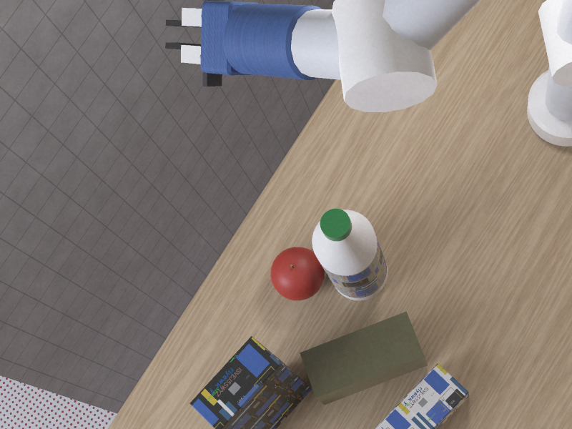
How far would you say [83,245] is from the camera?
1614mm

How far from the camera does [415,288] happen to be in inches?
46.50

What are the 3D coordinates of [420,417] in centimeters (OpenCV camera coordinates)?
(14.3, 21.8, 110.1)

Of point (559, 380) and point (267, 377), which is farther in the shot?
point (559, 380)

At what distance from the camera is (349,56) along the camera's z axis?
0.746 m

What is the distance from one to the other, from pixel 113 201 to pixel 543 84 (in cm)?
73.2

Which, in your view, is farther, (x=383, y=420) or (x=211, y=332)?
(x=211, y=332)

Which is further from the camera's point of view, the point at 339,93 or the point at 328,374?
the point at 339,93

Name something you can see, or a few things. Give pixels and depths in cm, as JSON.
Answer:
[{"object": "bottle", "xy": [350, 254], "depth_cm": 103.9}]

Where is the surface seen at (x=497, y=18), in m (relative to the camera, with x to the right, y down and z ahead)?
(0.259, -0.239, 1.260)

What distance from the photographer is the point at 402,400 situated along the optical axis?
1110 mm

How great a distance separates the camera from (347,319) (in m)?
1.185

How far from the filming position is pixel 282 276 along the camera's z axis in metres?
1.158

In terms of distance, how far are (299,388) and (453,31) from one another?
0.480m

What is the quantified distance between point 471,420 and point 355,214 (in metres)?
0.269

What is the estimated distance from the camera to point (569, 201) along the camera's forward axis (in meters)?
1.178

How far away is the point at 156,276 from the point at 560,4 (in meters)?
1.088

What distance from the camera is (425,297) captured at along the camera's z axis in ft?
3.859
